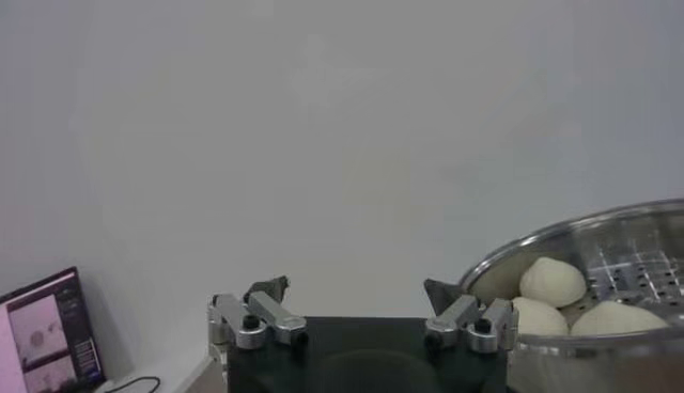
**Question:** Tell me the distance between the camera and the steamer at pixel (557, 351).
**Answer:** 25.7 cm

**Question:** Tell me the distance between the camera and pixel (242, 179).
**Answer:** 69.6 cm

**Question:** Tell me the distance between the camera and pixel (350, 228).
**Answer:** 68.6 cm

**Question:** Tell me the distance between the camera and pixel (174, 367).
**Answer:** 63.7 cm

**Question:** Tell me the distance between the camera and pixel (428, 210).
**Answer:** 67.1 cm

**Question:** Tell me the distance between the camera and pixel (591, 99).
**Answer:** 62.9 cm

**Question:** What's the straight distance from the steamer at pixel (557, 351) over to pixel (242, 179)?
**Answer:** 58.6 cm

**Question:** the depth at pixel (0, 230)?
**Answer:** 73.9 cm

